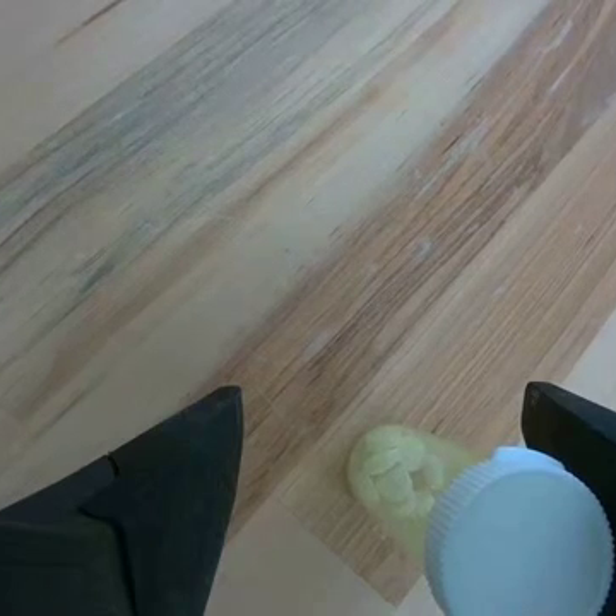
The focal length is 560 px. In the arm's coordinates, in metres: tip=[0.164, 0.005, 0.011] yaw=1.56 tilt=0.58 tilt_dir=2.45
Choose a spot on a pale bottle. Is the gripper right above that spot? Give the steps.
Pale bottle: pixel (521, 526)
Going straight down, the gripper lands at: (337, 402)
Gap right in the image ≈ -0.004 m
Gap up in the image ≈ -0.011 m
Image right, in the arm's axes = (cos(yaw), sin(yaw)) = (cos(1.56), sin(1.56)) = (0.011, 1.000)
Image up, in the arm's axes = (-sin(yaw), cos(yaw)) = (-1.000, 0.011)
Move = gap right × image right + gap up × image up = -0.004 × (0.011, 1.000) + (-0.011) × (-1.000, 0.011) = (0.011, -0.004) m
New position = tip + move = (0.164, 0.005) + (0.011, -0.004) = (0.175, 0.001) m
Length of the move = √(0.011² + (-0.004)²) = 0.012 m
Lined up (within 0.02 m)? 0.012 < 0.02, so yes
